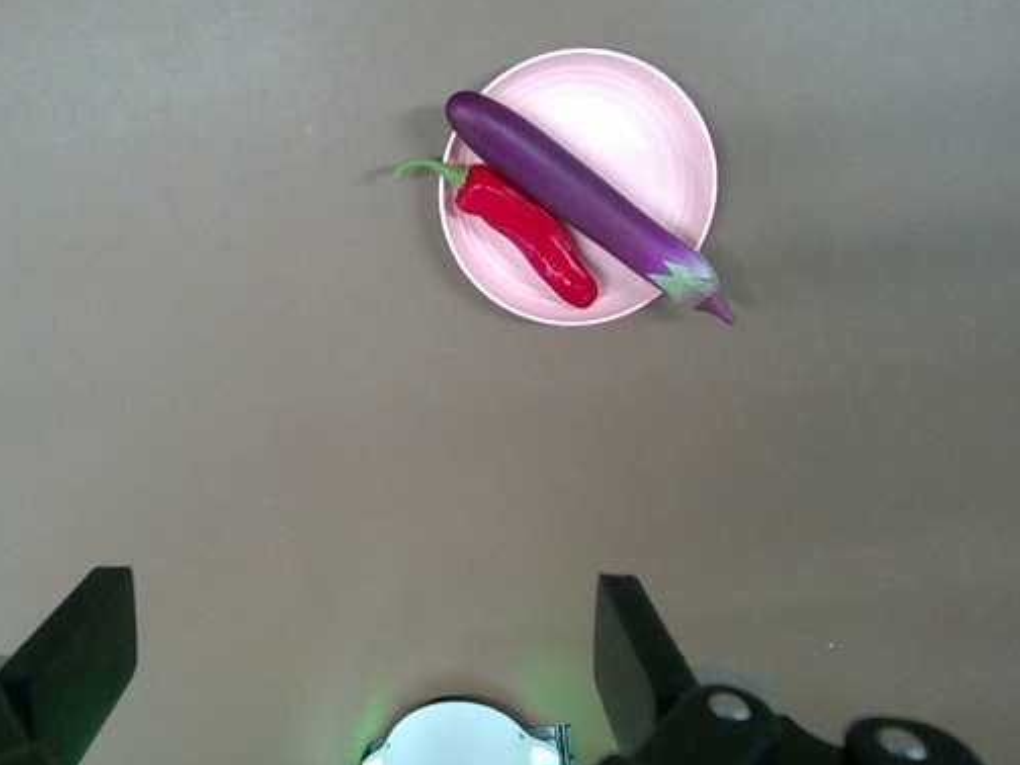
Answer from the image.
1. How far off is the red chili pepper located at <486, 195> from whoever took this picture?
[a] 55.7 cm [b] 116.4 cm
[a] 55.7 cm
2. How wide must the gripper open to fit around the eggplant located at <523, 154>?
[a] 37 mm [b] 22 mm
[a] 37 mm
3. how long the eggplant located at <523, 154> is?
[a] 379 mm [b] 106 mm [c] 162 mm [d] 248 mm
[d] 248 mm
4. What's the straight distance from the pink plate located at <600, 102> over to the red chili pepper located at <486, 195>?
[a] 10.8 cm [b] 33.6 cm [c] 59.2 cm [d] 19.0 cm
[a] 10.8 cm
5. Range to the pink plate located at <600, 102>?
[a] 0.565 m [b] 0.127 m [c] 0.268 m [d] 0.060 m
[a] 0.565 m
